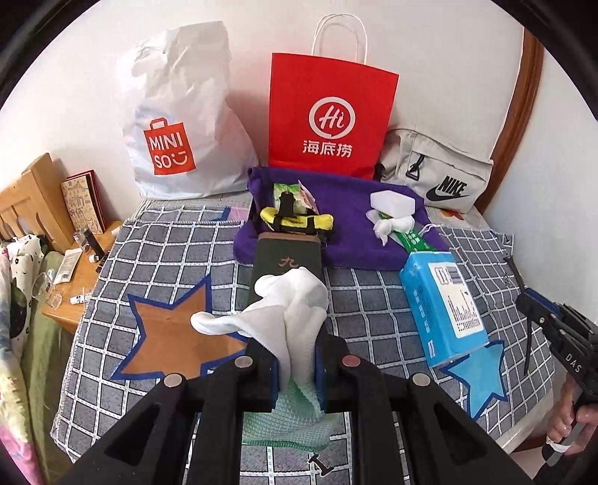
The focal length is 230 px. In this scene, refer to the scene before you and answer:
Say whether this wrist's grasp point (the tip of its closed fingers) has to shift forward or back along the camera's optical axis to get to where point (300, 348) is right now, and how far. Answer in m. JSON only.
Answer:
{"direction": "back", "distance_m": 0.041}

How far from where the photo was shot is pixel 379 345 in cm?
26.3

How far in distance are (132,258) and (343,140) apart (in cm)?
42.6

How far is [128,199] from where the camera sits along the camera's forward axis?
1.830 feet

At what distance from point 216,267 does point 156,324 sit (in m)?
0.117

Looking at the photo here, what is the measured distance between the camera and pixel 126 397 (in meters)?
0.177

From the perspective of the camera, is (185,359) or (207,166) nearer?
(185,359)

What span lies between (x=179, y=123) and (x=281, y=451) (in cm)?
43.3

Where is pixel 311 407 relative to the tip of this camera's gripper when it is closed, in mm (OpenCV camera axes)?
(8, 32, -42)

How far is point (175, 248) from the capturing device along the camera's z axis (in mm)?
327

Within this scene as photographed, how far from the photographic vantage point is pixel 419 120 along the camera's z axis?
0.449m

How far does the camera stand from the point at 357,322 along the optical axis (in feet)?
0.924

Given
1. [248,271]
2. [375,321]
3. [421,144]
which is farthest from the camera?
[421,144]

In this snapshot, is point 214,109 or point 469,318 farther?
point 214,109

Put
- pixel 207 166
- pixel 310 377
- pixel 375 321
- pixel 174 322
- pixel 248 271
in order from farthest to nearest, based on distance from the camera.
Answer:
pixel 207 166 → pixel 248 271 → pixel 375 321 → pixel 174 322 → pixel 310 377

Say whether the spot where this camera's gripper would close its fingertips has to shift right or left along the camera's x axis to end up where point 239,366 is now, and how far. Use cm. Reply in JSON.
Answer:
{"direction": "left", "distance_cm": 2.0}

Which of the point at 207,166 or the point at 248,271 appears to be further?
the point at 207,166

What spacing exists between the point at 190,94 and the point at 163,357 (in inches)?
13.70

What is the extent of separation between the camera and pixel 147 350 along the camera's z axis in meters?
0.222

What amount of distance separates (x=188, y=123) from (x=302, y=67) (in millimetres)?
204

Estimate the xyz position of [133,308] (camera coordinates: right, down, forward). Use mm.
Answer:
(-219, 66, 251)

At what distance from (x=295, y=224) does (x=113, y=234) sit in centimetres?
58.4

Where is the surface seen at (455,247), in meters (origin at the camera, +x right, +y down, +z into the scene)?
(0.334, -0.026, 0.397)

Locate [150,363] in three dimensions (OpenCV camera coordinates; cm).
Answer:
(-17.1, 12.3, 21.4)

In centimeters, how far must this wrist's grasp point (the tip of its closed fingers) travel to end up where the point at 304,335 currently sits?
3.7

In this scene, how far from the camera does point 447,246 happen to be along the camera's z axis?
33.8 cm

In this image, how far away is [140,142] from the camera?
291mm
